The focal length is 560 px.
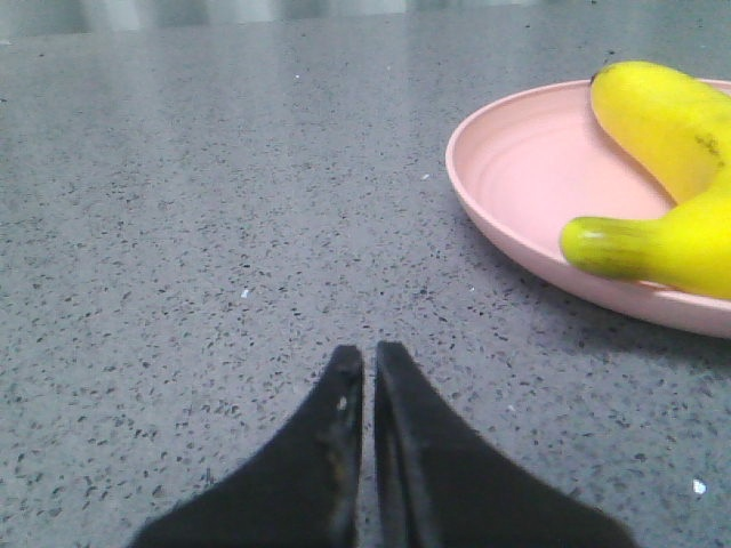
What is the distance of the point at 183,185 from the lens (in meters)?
0.299

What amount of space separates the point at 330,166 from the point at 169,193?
0.283 ft

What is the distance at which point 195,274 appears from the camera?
0.232m

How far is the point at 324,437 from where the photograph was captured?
2.99 inches

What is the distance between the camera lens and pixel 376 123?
0.362 meters

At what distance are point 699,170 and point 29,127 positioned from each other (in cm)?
39.2

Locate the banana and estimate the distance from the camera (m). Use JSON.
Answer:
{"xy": [668, 183], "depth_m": 0.241}

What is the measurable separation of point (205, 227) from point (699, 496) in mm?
212

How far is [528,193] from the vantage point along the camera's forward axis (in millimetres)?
269

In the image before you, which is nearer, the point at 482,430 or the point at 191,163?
the point at 482,430

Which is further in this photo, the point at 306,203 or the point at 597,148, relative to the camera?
the point at 597,148

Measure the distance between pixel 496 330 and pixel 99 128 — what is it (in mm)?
303

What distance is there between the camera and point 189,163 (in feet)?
1.057

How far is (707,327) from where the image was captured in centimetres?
16.8

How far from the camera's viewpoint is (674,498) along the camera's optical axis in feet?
0.471

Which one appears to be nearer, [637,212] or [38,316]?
[38,316]

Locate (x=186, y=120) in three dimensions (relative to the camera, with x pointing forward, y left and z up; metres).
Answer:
(0.380, 0.120, 0.088)

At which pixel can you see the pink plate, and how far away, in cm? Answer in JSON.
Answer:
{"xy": [514, 194], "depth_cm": 26.7}

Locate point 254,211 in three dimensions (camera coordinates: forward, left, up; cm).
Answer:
(27.3, 5.4, 1.9)
